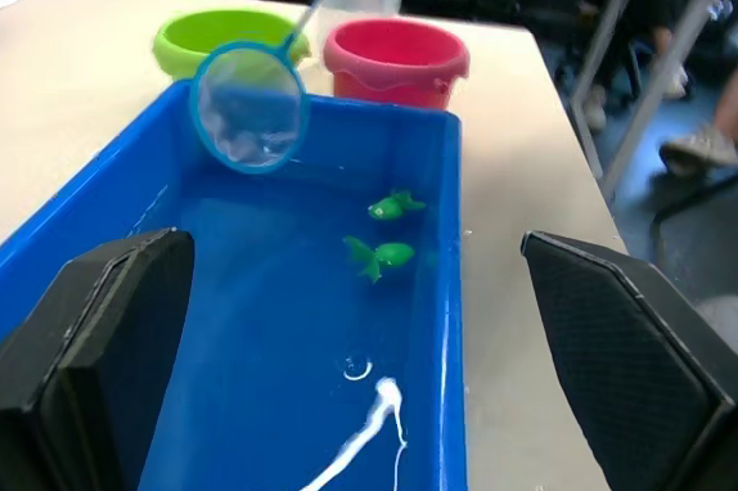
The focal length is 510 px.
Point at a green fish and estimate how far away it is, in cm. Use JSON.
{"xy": [392, 253], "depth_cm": 29.4}
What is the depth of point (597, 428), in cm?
7.3
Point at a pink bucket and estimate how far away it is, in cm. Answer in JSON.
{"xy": [378, 48], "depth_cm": 42.5}
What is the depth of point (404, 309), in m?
0.272
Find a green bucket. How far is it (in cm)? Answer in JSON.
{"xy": [189, 37], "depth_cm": 41.9}
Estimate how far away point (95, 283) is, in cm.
6.5
